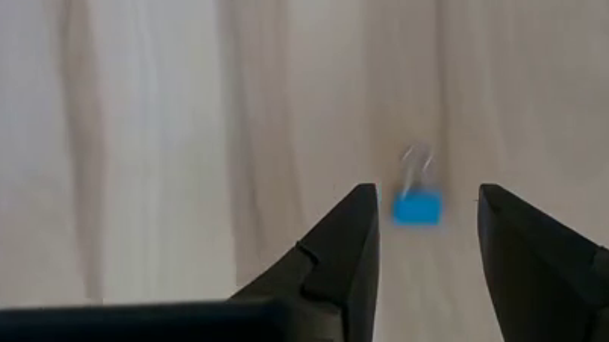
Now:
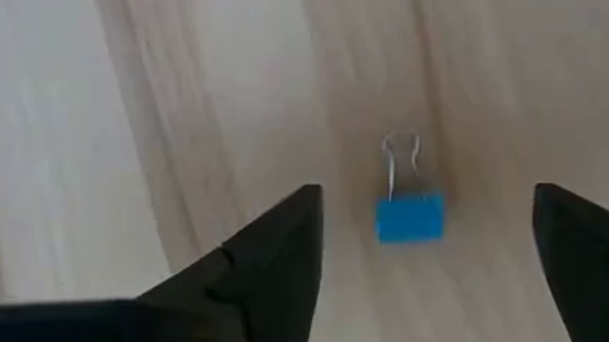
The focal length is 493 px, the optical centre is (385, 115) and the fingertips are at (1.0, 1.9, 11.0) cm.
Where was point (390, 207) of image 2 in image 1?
[404, 203]
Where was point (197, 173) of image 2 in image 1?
[268, 164]
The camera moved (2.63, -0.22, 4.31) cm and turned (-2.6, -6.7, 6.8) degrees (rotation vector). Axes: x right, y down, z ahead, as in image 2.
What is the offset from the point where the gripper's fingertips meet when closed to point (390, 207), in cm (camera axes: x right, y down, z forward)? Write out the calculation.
In image 1: (404, 203)
Lens distortion: small
Without the rotation = (404, 203) rotated by (2.6, 6.7, -6.8) degrees = (471, 175)
Shift in x = 471 - 390 = 81 px
Pixels from centre = 471 - 385 = 86 px
Depth = (focal length * move right - pixels from centre * move ahead) / shift = (493 * 2.63 - 86 * 4.31) / 81 = (1296.59 - 370.66) / 81 = 925.93 / 81 = 11.4 cm
Right of the camera = (x - centre x) * depth / focal length = (390 - 385) * 11.4 / 493 = 0.1 cm
Down from the camera = (y - centre y) * depth / focal length = (207 - 115) * 11.4 / 493 = 2.1 cm
From the fingertips = (right, down, depth) - fingertips = (0.1, 2.1, 11.4) - (1.0, 1.9, 11.0) = (-0.9, 0.2, 0.4) cm
Would the fingertips close on that exact spot? yes
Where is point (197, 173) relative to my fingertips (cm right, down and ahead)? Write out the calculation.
In image 1: (268, 164)
Lens distortion: small
Without the rotation = (268, 164) rotated by (2.6, 6.7, -6.8) degrees = (333, 151)
Shift in x = 333 - 197 = 136 px
Pixels from centre = 333 - 385 = -52 px
Depth = (focal length * move right - pixels from centre * move ahead) / shift = (493 * 2.63 - (-52) * 4.31) / 136 = (1296.59 - (-224.12)) / 136 = 1520.71 / 136 = 11.2 cm
Right of the camera = (x - centre x) * depth / focal length = (197 - 385) * 11.2 / 493 = -4.3 cm
Down from the camera = (y - centre y) * depth / focal length = (173 - 115) * 11.2 / 493 = 1.3 cm
From the fingertips = (right, down, depth) - fingertips = (-4.3, 1.3, 11.2) - (1.0, 1.9, 11.0) = (-5.3, -0.6, 0.2) cm
Would the fingertips close on that exact spot? no
